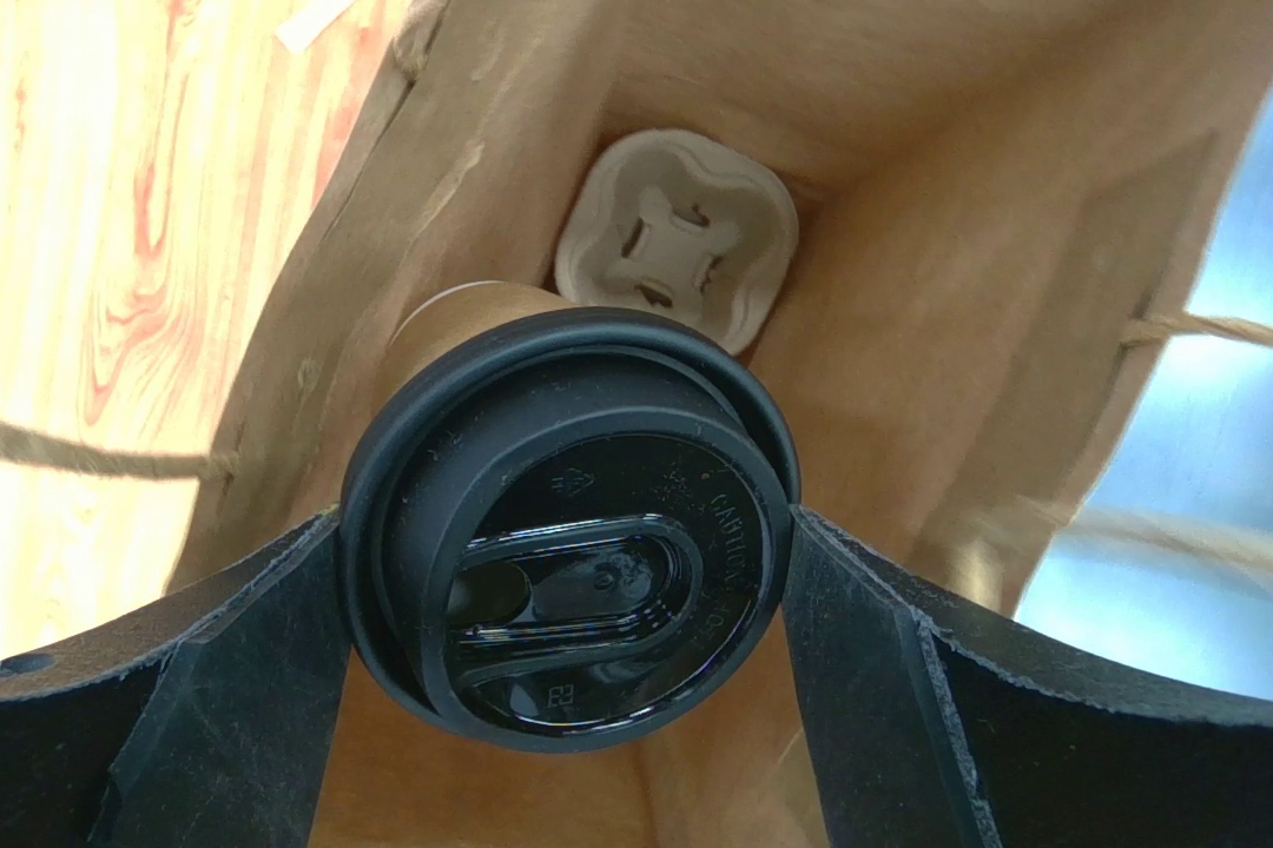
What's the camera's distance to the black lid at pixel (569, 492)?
121 millimetres.

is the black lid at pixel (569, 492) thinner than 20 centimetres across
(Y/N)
Y.

